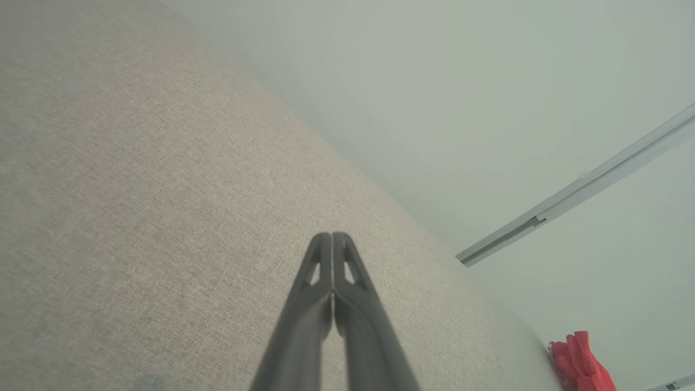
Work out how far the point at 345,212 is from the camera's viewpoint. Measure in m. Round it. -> ~0.35 meters.
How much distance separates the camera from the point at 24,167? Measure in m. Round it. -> ~0.15 meters.
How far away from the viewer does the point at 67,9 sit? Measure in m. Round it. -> ~0.25 meters.
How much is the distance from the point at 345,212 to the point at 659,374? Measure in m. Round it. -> ~1.46 meters.
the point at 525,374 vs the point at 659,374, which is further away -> The point at 659,374.
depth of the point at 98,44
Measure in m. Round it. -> ~0.25 meters.
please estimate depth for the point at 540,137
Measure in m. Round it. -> ~0.74 meters.
